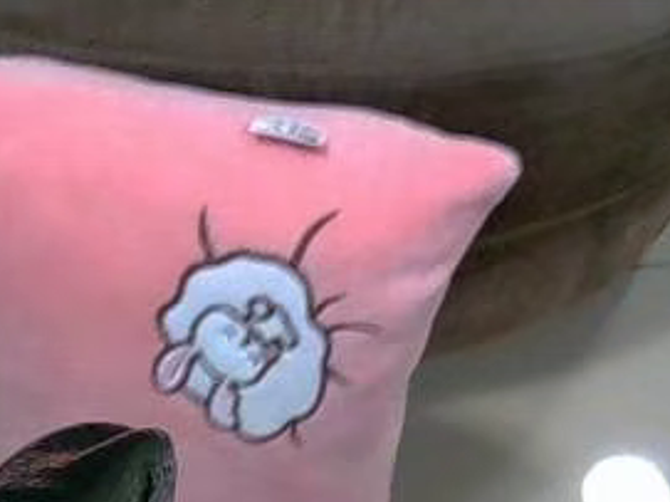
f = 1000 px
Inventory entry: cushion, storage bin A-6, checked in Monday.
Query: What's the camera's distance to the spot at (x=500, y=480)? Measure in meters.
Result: About 0.72 metres.
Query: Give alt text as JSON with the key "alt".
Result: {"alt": "A pink pillow with a white cartoon sheep on it, against a brown surface"}
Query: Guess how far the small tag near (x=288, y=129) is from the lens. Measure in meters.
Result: About 0.41 metres.
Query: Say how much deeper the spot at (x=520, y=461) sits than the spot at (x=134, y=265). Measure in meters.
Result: About 0.33 metres.
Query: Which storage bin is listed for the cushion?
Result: Bin A-6
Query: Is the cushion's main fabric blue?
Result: No, the cushion's main fabric is pink.
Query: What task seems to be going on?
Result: Possibly reaching for a pillow
